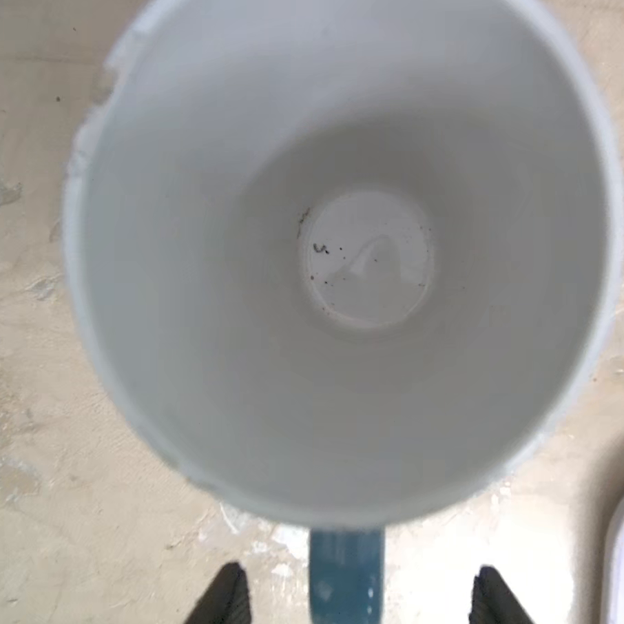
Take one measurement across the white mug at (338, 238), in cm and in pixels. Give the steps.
Physical span ≈ 8.0 cm
Edges: (114, 47), (551, 419)
Span in the image = sqrt((551 - 114)^2 + (419 - 47)^2) = 574 px
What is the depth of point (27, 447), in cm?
18.4
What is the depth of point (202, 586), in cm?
18.8
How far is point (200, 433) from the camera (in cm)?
7.8
